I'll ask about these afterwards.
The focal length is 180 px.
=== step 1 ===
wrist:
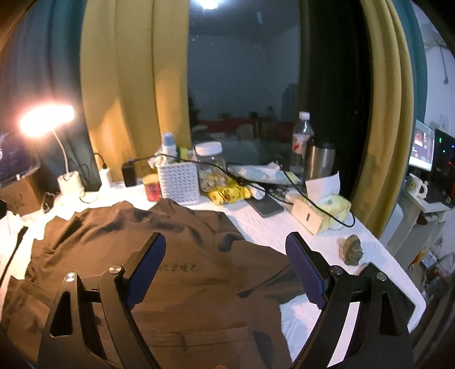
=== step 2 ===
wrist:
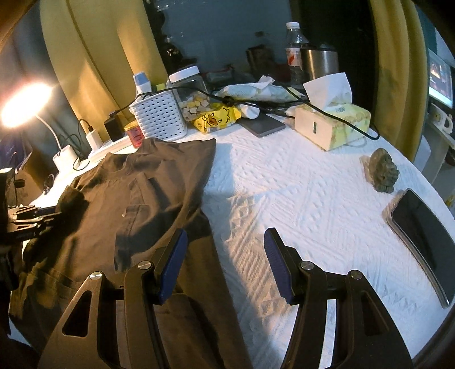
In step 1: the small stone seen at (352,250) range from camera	24.0 centimetres
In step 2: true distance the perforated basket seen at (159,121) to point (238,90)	17.6 centimetres
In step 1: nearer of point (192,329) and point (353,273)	point (192,329)
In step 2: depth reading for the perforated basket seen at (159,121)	34.0 centimetres
